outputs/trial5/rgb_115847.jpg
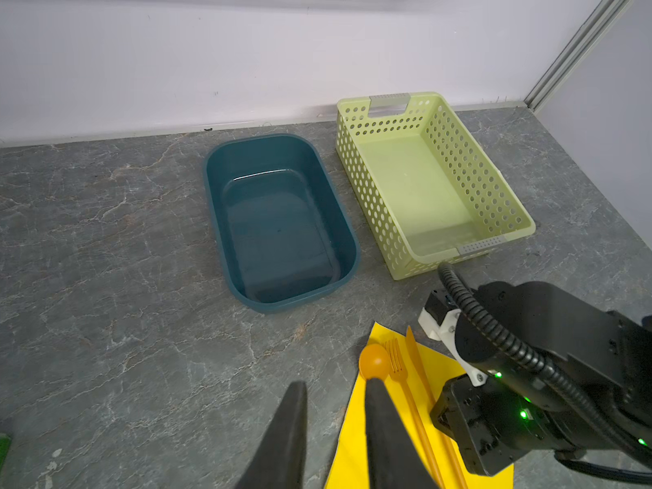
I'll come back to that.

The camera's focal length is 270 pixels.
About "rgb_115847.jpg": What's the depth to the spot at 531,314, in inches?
5.9 inches.

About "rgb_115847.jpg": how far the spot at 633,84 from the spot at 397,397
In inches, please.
29.9 inches.

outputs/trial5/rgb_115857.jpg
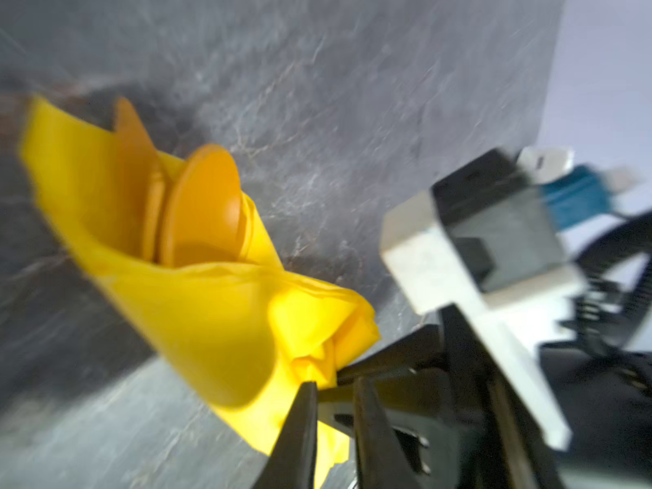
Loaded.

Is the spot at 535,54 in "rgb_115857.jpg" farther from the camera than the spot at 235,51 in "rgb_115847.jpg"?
Nope.

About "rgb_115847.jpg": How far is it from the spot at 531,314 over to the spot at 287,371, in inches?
10.4 inches.

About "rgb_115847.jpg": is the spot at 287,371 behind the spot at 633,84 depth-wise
Nope.

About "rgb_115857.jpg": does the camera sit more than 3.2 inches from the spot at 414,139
Yep.

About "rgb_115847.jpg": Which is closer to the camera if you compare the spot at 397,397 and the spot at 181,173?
The spot at 397,397.

